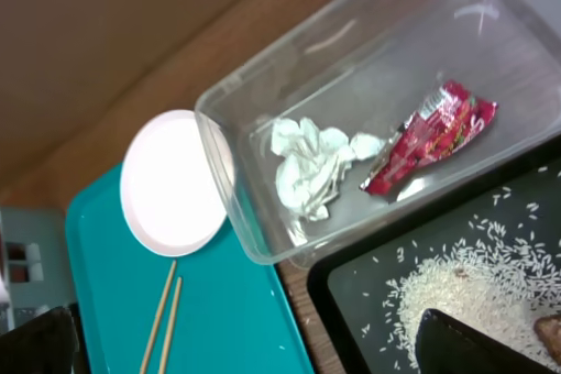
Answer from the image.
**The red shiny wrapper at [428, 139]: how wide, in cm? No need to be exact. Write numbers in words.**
five centimetres

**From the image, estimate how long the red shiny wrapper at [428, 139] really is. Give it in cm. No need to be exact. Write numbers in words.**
thirteen centimetres

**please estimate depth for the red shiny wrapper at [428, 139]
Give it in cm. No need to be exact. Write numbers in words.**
thirty-four centimetres

